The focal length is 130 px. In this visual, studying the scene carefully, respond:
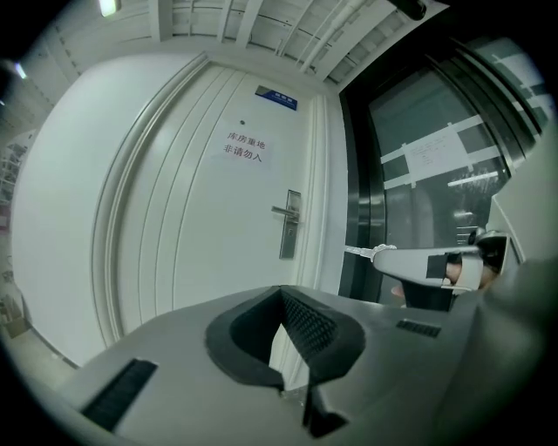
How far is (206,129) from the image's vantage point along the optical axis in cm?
52.0

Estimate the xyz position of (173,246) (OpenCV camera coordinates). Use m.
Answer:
(-0.433, 0.097, 0.442)

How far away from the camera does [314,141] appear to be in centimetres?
70.3

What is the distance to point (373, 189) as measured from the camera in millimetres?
704

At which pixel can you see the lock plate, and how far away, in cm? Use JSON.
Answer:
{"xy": [289, 228], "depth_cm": 61.6}

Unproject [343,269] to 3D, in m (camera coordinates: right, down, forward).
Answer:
(0.358, 0.269, 0.677)

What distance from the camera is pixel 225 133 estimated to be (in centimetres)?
55.3

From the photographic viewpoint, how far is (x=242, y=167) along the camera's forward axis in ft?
1.88

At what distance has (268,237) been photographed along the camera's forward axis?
0.59 metres

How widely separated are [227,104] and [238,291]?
974 millimetres

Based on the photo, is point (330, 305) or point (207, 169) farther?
point (207, 169)

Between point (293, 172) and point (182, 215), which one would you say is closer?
point (182, 215)

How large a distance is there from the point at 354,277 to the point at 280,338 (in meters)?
0.49

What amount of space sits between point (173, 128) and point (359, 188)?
105.1 centimetres

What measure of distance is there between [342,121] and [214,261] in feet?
4.21

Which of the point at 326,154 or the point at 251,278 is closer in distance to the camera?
the point at 251,278

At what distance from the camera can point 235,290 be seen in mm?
511

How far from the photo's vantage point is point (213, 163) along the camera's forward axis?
1.729 ft
